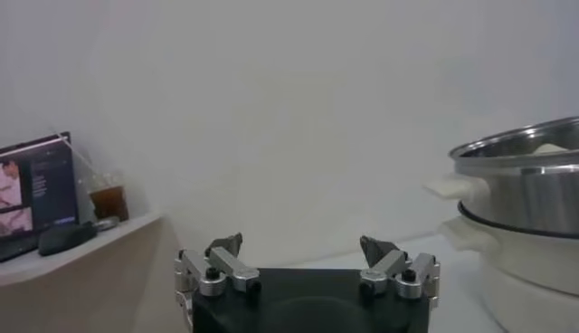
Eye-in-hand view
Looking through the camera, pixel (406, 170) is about six hundred sixty-five millimetres away.
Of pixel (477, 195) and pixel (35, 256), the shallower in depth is pixel (477, 195).
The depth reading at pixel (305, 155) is six hundred eighty-six millimetres.
